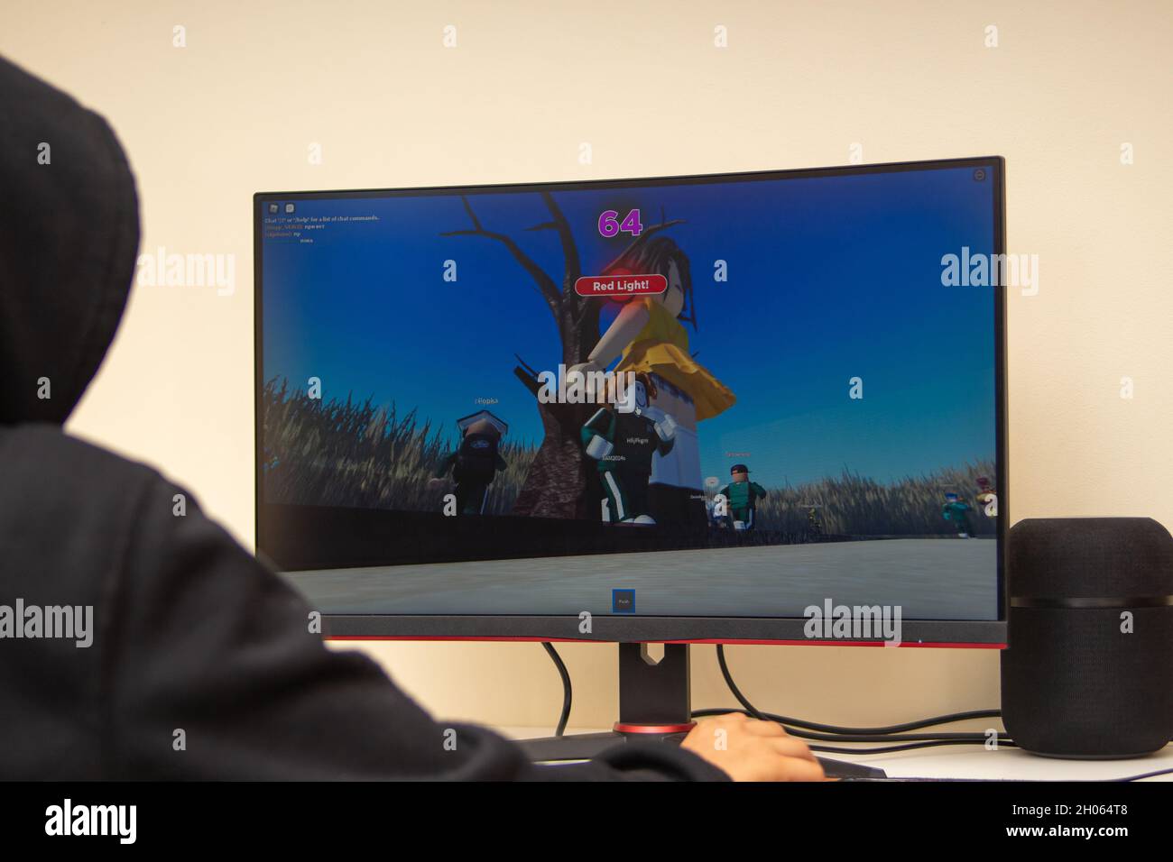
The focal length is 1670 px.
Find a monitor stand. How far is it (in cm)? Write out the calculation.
Position in the image: (655, 714)
Endpoints: (517, 742), (883, 771)
Size in pixels = sqrt((883 - 517)^2 + (771 - 742)^2) = 367 px
Physical size: about 29.3 cm
Depth = focal length * physical size / size in pixels = 1670 * 29.3 / 367 = 133.3 cm
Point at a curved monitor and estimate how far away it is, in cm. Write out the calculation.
Position in the image: (641, 404)
Endpoints: (259, 409), (1004, 404)
Size in pixels = sqrt((1004 - 259)^2 + (409 - 404)^2) = 745 px
Physical size: about 58.6 cm
Depth = focal length * physical size / size in pixels = 1670 * 58.6 / 745 = 131.4 cm
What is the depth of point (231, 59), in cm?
161.1
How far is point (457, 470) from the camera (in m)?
1.338
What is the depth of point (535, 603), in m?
1.314
